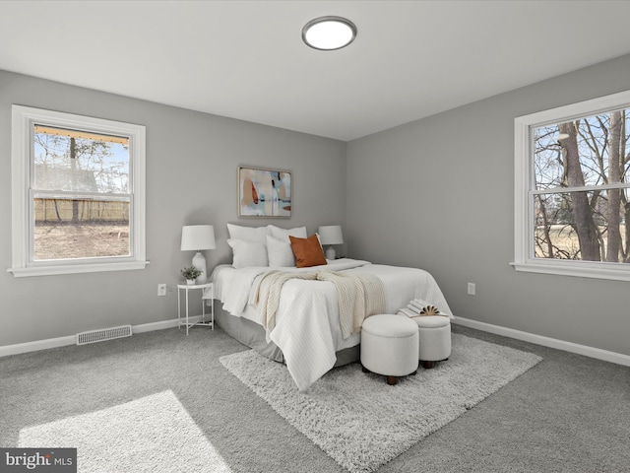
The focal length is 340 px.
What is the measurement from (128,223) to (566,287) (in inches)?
173

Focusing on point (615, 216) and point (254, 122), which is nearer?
point (615, 216)

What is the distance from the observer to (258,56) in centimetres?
280

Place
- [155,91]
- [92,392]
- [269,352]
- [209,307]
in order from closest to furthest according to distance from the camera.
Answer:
1. [92,392]
2. [269,352]
3. [155,91]
4. [209,307]

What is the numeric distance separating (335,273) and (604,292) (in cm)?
230

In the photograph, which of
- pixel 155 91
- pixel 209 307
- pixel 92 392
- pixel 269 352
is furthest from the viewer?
pixel 209 307

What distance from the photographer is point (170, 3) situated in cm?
212

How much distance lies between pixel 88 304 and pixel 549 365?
4246 millimetres

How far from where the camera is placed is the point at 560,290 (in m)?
3.20

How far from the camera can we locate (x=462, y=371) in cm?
266

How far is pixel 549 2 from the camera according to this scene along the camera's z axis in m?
2.14

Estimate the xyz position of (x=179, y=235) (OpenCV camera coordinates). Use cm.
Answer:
(-156, -2, 394)

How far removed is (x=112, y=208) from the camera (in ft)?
11.8

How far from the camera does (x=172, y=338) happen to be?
3516 millimetres

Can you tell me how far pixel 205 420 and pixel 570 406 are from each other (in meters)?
2.27

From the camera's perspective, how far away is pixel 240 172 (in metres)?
4.39

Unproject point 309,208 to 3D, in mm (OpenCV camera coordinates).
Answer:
(-80, -417, 5094)

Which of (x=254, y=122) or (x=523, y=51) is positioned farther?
(x=254, y=122)

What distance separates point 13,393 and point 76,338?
3.38 feet

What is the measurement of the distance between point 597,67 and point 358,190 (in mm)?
3033

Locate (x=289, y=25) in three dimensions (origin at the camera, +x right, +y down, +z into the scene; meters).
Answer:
(-0.17, -1.46, 2.37)

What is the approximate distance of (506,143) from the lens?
3.55m

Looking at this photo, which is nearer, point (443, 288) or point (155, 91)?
point (155, 91)
